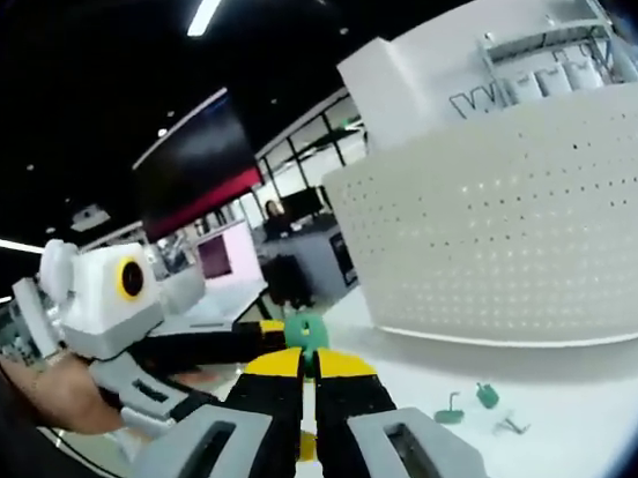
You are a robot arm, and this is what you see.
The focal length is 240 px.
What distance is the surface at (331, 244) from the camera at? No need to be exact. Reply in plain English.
I'd estimate 2.5 metres.
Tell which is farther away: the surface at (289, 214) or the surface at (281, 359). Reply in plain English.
My answer is the surface at (289, 214).
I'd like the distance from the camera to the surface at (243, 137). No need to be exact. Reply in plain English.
Maybe 0.6 metres.
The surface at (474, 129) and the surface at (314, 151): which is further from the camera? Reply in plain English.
I think the surface at (314, 151).
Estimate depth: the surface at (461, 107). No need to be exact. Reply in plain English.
2.0 metres.
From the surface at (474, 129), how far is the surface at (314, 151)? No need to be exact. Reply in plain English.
Roughly 4.4 metres.
